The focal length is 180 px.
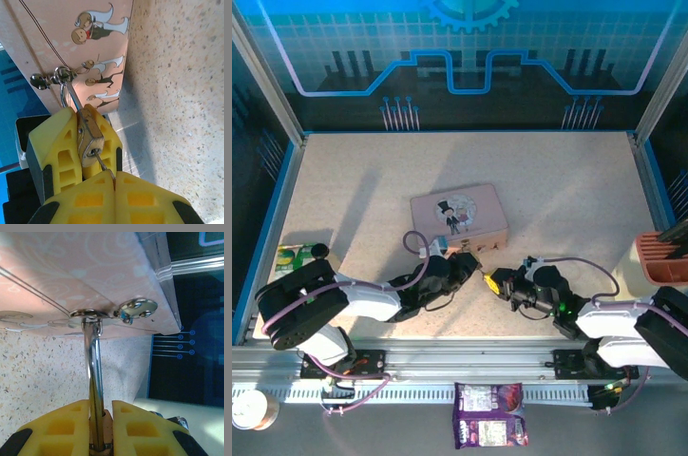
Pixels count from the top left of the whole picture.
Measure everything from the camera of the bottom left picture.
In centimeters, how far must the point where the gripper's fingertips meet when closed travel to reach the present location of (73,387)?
12.4

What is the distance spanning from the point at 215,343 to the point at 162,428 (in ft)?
2.175

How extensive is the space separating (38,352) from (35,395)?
0.038 meters

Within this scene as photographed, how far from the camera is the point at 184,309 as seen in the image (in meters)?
0.710

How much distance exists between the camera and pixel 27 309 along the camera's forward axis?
0.063 meters

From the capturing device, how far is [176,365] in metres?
0.665

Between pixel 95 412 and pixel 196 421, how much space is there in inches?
15.13

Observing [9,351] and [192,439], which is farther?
[9,351]

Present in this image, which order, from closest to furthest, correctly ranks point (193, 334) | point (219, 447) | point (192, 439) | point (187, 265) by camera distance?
1. point (192, 439)
2. point (219, 447)
3. point (193, 334)
4. point (187, 265)

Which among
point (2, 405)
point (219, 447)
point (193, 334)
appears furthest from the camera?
point (193, 334)

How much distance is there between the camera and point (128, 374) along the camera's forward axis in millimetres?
405

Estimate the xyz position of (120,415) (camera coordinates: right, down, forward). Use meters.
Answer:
(0.003, 0.029, 0.074)

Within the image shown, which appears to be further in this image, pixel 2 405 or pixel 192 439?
pixel 2 405

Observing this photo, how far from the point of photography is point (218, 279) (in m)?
0.695

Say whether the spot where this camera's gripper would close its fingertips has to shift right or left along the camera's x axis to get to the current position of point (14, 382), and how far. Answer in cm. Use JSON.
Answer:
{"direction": "left", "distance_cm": 7.0}

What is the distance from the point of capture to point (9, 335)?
0.427ft

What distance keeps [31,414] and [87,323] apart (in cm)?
12.4

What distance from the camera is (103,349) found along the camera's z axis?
282mm

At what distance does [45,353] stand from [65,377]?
43mm

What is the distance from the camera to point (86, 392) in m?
0.240

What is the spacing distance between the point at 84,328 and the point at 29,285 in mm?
28

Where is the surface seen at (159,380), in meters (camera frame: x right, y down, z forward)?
(0.171, 0.135, 0.671)

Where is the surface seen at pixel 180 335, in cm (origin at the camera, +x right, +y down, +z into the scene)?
(25.3, -3.0, 68.8)

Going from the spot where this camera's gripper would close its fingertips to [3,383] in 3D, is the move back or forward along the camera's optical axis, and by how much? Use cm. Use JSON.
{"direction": "forward", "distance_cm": 3.3}

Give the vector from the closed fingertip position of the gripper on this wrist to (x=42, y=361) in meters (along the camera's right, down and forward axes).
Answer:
(-0.058, -0.018, 0.069)

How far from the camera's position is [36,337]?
0.155 m

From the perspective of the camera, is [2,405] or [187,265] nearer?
[2,405]
